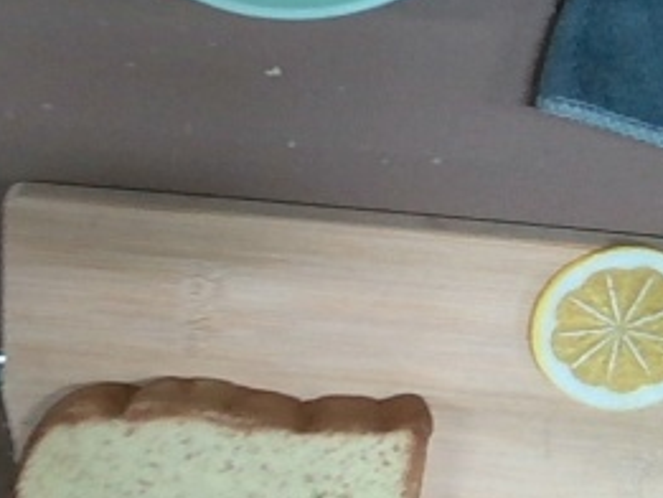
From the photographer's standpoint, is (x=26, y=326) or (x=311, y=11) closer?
(x=311, y=11)

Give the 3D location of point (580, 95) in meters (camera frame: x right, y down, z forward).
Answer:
(0.076, -0.048, 0.322)

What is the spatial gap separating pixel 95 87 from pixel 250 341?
0.103 meters

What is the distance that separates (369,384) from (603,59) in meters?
0.132

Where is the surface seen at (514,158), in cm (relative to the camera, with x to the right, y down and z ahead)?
(5.8, -3.0, 33.6)

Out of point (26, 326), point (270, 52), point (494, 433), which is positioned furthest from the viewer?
point (494, 433)

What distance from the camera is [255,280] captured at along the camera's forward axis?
1.103 feet

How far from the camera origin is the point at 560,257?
0.337 meters

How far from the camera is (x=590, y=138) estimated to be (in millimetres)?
335

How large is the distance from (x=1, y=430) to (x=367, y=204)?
16.5cm

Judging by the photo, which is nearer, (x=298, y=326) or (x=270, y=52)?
(x=270, y=52)

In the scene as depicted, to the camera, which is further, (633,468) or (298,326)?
(633,468)

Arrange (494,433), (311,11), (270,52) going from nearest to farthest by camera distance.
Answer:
(311,11)
(270,52)
(494,433)

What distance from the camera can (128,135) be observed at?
0.326 meters

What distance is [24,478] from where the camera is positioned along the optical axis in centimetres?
34.1

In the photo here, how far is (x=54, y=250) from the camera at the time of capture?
0.327 m

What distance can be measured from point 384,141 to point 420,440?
101 mm

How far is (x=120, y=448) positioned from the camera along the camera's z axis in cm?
33.8

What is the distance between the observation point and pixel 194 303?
33.9 cm

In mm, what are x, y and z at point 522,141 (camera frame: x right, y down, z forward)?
(60, -36, 334)

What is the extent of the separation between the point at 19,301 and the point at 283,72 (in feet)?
0.398

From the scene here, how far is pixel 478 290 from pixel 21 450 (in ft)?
0.578

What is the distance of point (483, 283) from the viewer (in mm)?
340
